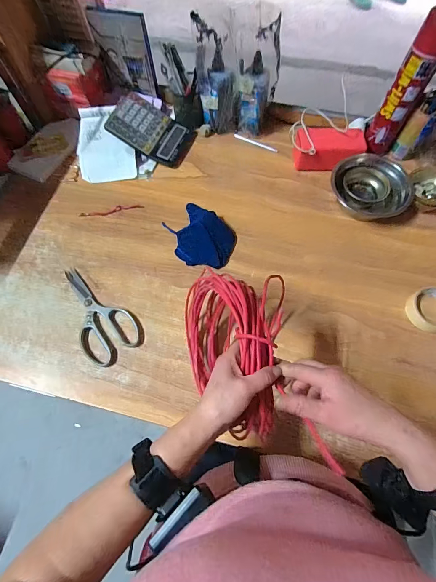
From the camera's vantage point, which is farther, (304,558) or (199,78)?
(199,78)

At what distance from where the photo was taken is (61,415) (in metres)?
1.256

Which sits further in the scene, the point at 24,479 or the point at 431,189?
the point at 24,479

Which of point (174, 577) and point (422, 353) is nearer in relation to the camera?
point (174, 577)

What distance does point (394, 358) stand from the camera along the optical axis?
1.847 feet

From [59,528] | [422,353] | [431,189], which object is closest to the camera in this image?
[59,528]

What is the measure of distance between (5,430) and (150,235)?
3.831 ft

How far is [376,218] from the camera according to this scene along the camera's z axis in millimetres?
669

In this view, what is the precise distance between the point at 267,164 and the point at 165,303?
44.0 cm

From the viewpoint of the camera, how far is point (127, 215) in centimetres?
69.5

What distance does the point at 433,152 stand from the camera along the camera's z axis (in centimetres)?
71.9

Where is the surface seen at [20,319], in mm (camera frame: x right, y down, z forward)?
(-394, 57, 602)

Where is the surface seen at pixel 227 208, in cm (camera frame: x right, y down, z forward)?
(2.1, -18.9, 69.1)

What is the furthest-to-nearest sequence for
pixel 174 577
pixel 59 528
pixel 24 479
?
1. pixel 24 479
2. pixel 59 528
3. pixel 174 577

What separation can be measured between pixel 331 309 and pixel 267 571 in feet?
1.560

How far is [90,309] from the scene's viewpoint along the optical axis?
60.1cm

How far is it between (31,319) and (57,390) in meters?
0.156

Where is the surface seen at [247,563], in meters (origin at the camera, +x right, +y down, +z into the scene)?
(0.019, 0.175, 0.195)

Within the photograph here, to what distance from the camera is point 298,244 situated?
2.146 ft

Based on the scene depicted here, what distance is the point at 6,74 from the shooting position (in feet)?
2.270

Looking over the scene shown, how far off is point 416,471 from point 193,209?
23.34 inches

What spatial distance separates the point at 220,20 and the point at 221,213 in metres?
0.381

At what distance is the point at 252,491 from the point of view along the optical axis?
309 mm
